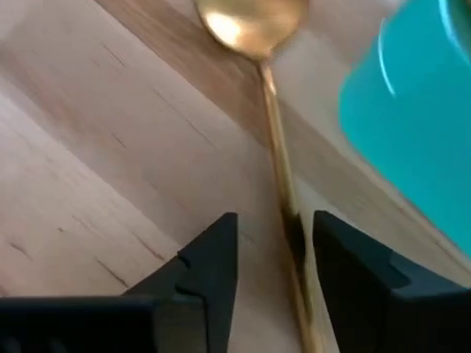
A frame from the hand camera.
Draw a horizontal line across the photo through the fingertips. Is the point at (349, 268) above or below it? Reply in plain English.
The point at (349, 268) appears below the fingertips in the photo.
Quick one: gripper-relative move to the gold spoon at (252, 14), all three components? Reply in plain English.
8 mm left, 66 mm up and 36 mm forward from the fingertips.
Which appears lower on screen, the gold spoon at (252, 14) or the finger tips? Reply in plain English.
In the picture, the finger tips appear lower than the gold spoon at (252, 14).
